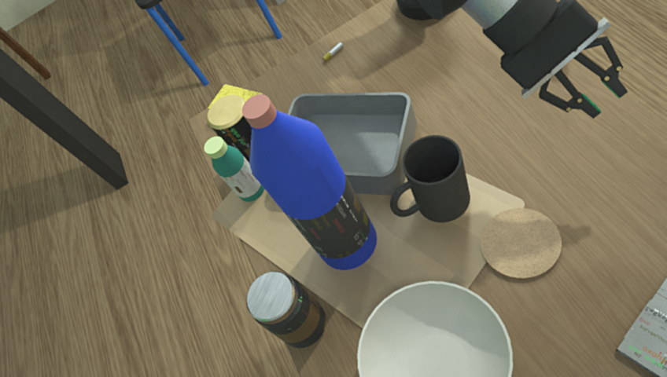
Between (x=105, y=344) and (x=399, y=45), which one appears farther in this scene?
(x=105, y=344)

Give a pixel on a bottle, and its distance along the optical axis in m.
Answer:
(234, 169), 0.794 m

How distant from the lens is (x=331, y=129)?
886mm

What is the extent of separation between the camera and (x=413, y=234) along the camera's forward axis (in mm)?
746

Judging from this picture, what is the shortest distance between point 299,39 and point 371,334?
6.077 feet

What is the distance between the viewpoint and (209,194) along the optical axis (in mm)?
2009

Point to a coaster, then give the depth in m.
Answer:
[521, 243], 0.687 m

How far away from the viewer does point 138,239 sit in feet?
6.583

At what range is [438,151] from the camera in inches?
28.39

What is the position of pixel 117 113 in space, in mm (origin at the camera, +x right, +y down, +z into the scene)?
(-979, -341, 2432)

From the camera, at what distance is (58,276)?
2036 mm

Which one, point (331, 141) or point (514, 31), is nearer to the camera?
point (514, 31)

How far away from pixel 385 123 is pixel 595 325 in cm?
41.7

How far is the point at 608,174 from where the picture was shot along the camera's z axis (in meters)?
0.705

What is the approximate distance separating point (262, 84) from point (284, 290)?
49.3cm

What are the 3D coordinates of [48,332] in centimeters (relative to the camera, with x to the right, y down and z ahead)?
(-101.7, 51.5, 191.2)

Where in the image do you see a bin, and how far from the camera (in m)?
(363, 134), 0.860 m

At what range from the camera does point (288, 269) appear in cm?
78.0

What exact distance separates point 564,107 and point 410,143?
0.245 m

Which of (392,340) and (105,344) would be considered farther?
(105,344)

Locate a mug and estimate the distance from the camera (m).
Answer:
[430,168], 0.754 m
